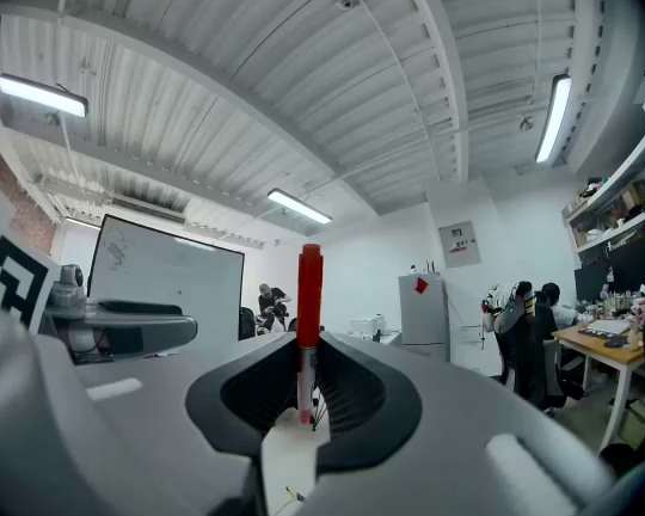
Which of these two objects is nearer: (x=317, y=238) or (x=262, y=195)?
(x=262, y=195)

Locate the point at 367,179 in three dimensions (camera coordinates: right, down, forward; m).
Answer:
(0.642, -1.091, 2.373)

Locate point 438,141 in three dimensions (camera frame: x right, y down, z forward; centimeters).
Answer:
(134.3, -128.5, 162.5)

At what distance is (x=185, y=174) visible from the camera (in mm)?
1927

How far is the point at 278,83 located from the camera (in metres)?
1.031

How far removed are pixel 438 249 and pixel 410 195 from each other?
105.3 centimetres

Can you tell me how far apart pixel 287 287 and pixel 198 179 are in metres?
2.857

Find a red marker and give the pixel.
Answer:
(308, 301)

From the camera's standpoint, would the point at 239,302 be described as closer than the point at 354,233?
Yes

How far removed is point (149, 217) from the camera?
2326mm

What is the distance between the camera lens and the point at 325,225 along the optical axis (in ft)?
12.260

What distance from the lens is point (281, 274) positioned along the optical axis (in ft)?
14.091

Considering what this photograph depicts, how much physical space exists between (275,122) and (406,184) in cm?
206.5

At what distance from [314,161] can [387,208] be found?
1740mm

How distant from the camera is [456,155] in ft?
5.744

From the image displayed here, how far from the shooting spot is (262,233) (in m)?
4.215

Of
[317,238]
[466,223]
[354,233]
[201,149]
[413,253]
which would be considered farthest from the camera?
[317,238]

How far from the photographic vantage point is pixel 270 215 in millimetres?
3234
